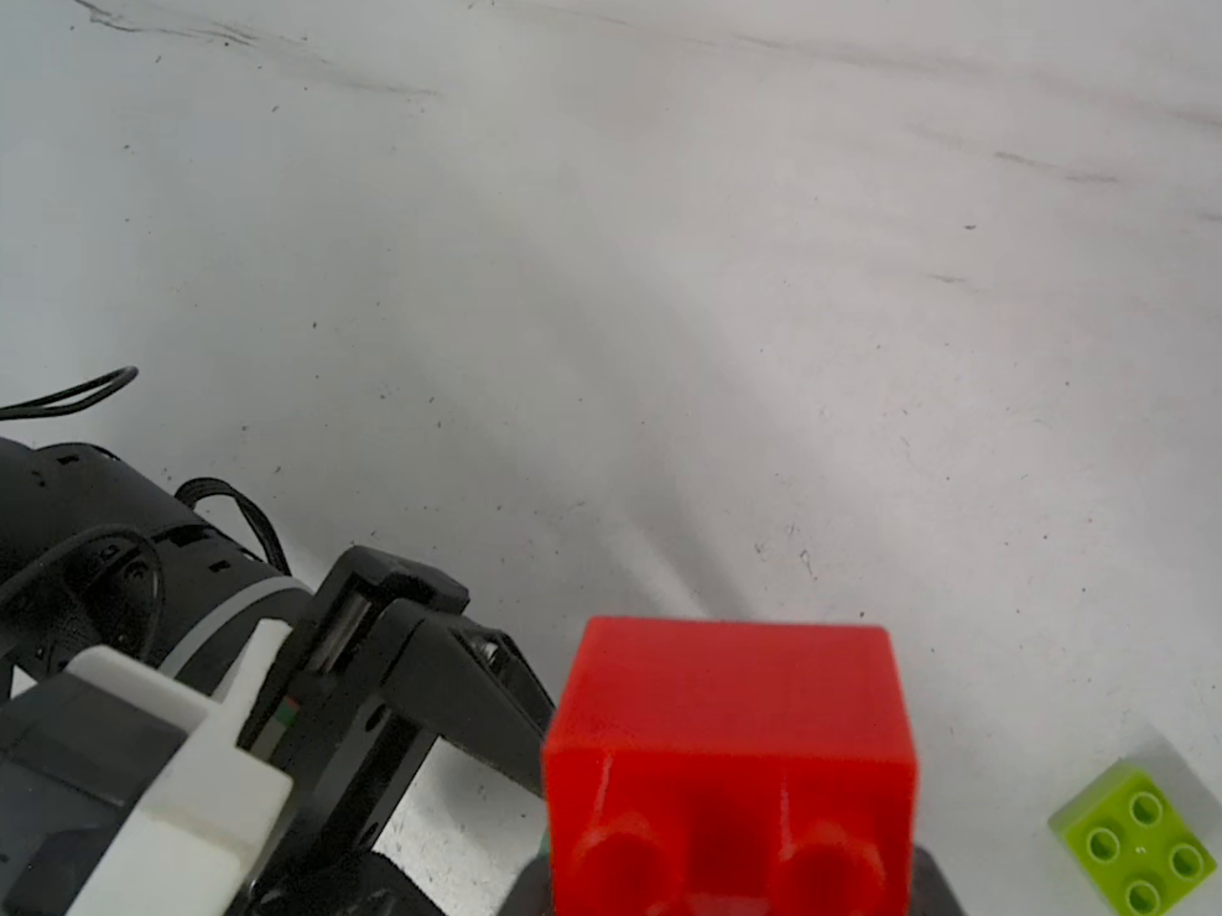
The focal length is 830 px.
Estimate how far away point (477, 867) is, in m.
0.290
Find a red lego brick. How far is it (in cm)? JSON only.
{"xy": [726, 758], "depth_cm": 7.4}
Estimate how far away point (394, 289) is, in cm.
34.8
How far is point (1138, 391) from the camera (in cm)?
29.6
